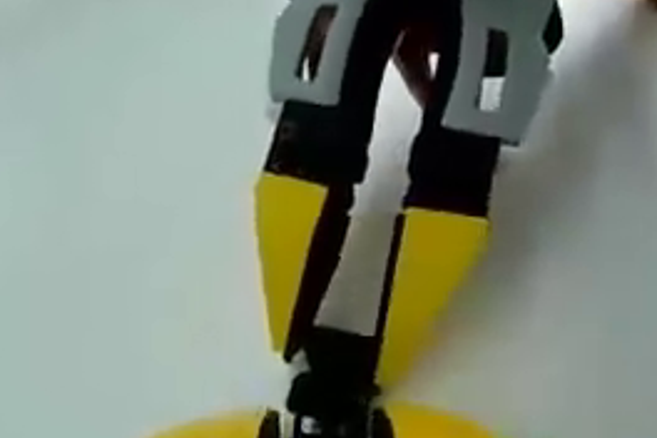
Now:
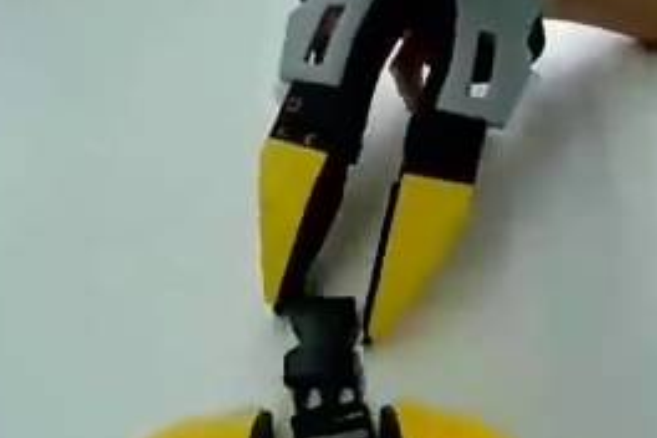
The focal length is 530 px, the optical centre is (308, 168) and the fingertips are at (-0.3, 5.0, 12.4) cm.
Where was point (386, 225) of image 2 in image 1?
[391, 268]
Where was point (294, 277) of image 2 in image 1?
[301, 325]
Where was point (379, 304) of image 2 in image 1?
[387, 349]
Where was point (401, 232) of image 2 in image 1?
[406, 275]
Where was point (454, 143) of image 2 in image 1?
[463, 166]
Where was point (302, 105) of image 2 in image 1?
[297, 130]
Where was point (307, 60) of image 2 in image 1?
[299, 75]
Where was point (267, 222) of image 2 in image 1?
[269, 274]
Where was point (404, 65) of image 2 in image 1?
[408, 56]
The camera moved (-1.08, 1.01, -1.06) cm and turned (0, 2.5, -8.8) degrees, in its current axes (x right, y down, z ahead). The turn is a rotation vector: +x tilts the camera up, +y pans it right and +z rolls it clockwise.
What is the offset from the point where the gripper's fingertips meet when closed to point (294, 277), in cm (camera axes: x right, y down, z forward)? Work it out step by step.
Match in image 1: (301, 325)
Lens distortion: small
Corrected for the turn = (301, 325) rotated by (0, -2.5, 8.8) degrees = (254, 321)
Shift in y = 321 - 277 = 44 px
Pixels from centre = 321 - 168 = 153 px
Depth = (focal length × move down - pixels from centre × move ahead) / shift = (530 × 1.01 - 153 × (-1.06)) / 44 = (535.3 - (-162.18)) / 44 = 697.48 / 44 = 15.9 cm
Right of the camera = (x - centre x) × depth / focal length = (294 - 308) × 15.9 / 530 = -0.4 cm
Down from the camera = (y - centre y) × depth / focal length = (277 - 168) × 15.9 / 530 = 3.3 cm
From the fingertips = (right, down, depth) - fingertips = (-0.4, 3.3, 15.9) - (-0.3, 5.0, 12.4) = (-0.1, -1.7, 3.5) cm
Would closing now pinch that exact spot? no
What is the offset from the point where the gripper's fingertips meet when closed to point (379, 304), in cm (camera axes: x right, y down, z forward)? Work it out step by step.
Match in image 1: (387, 349)
Lens distortion: small
Corrected for the turn = (387, 349) rotated by (0, -2.5, 8.8) degrees = (335, 356)
Shift in y = 356 - 304 = 52 px
Pixels from centre = 356 - 168 = 188 px
Depth = (focal length × move down - pixels from centre × move ahead) / shift = (530 × 1.01 - 188 × (-1.06)) / 52 = (535.3 - (-199.28)) / 52 = 734.58 / 52 = 14.1 cm
Right of the camera = (x - centre x) × depth / focal length = (379 - 308) × 14.1 / 530 = 1.9 cm
Down from the camera = (y - centre y) × depth / focal length = (304 - 168) × 14.1 / 530 = 3.6 cm
From the fingertips = (right, down, depth) - fingertips = (1.9, 3.6, 14.1) - (-0.3, 5.0, 12.4) = (2.2, -1.4, 1.7) cm
Would closing now pinch that exact spot? no
